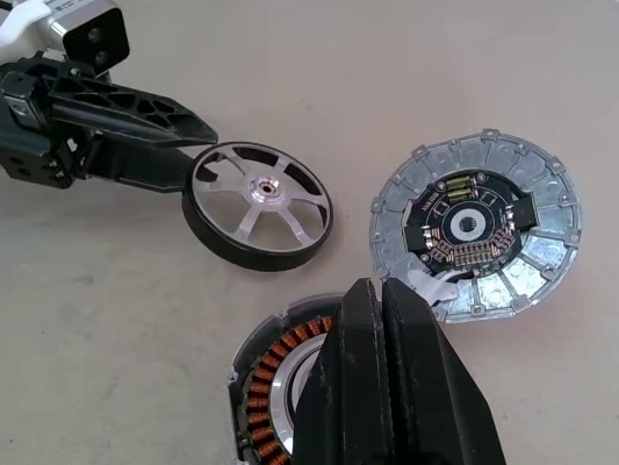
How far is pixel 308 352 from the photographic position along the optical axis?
18.4cm

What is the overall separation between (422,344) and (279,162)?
0.673 ft

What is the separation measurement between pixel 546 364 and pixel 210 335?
15.4cm

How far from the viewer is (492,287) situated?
181 mm

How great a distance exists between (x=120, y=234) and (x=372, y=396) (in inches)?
8.96

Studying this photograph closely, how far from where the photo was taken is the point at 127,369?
20.3 cm

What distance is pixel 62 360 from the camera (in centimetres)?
20.5

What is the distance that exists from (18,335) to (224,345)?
95mm

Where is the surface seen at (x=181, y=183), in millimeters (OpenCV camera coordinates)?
(-71, -28, 258)

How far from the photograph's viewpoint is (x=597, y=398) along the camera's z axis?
19.2 cm

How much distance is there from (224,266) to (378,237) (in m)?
0.086

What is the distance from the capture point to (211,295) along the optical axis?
23.2 cm

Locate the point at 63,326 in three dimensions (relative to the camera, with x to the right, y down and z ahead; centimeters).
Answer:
(-11.5, 4.4, 21.8)

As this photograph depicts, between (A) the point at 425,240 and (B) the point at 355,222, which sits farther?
(B) the point at 355,222

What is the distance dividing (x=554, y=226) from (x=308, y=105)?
245 millimetres

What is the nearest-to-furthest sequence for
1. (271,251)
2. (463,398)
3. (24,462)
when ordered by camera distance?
(463,398) < (24,462) < (271,251)

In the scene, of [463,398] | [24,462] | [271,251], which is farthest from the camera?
[271,251]

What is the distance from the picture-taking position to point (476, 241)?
192 millimetres

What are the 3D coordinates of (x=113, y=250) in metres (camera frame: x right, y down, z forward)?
(-0.106, 0.010, 0.252)

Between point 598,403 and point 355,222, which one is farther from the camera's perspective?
point 355,222

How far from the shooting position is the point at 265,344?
0.623 feet

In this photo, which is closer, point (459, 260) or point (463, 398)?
point (463, 398)

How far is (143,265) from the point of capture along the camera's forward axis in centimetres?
24.5
